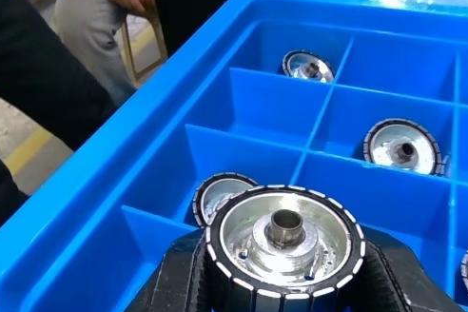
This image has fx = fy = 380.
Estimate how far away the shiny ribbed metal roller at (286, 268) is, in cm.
8.4
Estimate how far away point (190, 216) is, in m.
0.14
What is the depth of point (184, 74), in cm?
15.9
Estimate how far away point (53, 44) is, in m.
0.66
